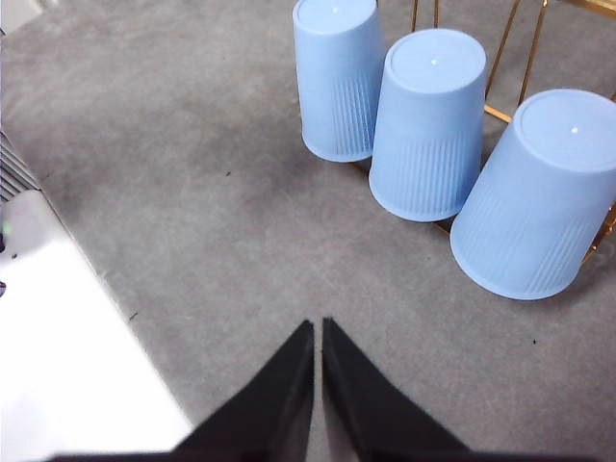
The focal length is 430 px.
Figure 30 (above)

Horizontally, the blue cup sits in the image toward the right.
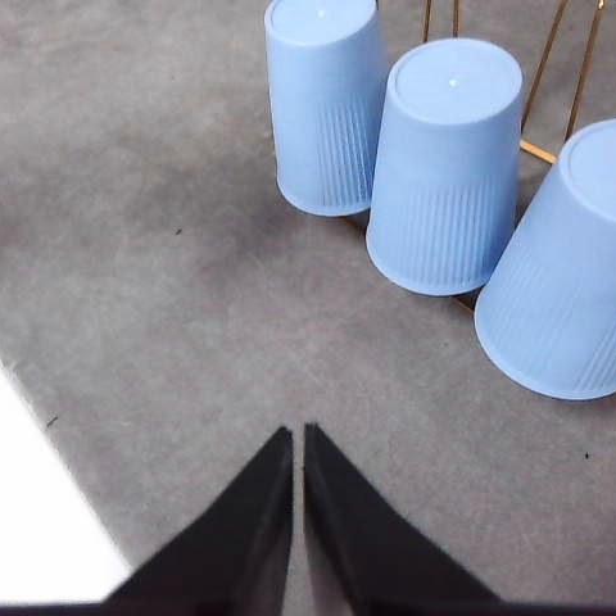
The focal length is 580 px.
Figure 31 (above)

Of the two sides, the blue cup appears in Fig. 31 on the right.
